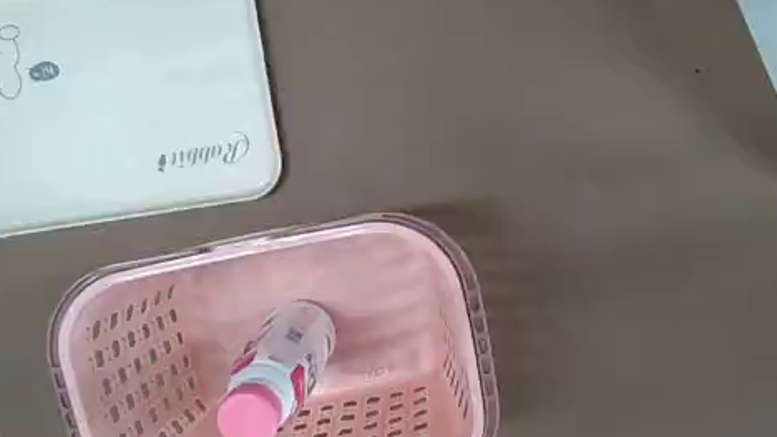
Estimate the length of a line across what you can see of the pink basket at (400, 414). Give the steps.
True size ≈ 29.9 cm
Opposite edges: (61, 408), (487, 339)
Size in the image = √((487 − 61)² + (408 − 339)²) = 432 px
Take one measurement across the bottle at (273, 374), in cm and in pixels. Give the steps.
True size ≈ 5.7 cm
Opposite edges: (242, 354), (308, 396)
Size in the image = √((308 − 242)² + (396 − 354)²) = 78 px
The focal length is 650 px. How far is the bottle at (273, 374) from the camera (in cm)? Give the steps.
Distance = focal length × true size ÷ size in the image = 650 × 5.7 ÷ 78 = 47.5 cm
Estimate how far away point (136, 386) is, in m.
0.515
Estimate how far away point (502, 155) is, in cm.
58.3
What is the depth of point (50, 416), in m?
0.629
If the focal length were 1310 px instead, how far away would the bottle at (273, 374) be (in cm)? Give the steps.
Distance = focal length × true size ÷ size in the image = 1310 × 5.7 ÷ 78 = 95.7 cm
